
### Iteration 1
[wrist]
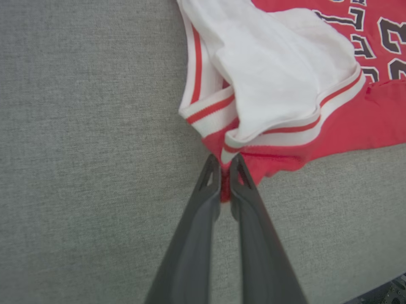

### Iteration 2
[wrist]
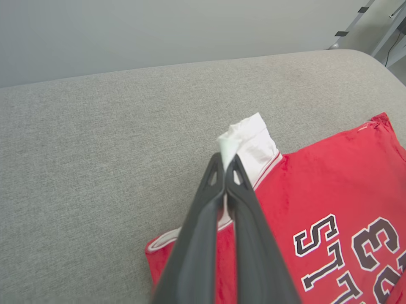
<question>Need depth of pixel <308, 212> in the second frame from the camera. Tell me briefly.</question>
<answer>Maybe 23.3 cm.</answer>
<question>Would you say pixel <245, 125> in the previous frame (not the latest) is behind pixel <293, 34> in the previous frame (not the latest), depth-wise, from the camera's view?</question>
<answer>nope</answer>
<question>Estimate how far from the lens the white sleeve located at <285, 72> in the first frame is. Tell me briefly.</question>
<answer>The camera is 12.0 cm from the white sleeve located at <285, 72> in the first frame.</answer>
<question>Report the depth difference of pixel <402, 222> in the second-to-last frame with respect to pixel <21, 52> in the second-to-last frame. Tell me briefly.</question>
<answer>The gap is 4.5 cm.</answer>
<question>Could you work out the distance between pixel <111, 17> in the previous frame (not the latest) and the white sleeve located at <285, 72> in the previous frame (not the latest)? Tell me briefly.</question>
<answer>It's about 12.8 cm.</answer>
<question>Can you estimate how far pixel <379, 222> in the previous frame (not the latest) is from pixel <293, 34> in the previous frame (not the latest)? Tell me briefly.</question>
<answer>The distance is about 18.1 cm.</answer>
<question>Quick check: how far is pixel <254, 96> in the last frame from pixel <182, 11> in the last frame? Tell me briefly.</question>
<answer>Somewhere around 29.3 cm.</answer>
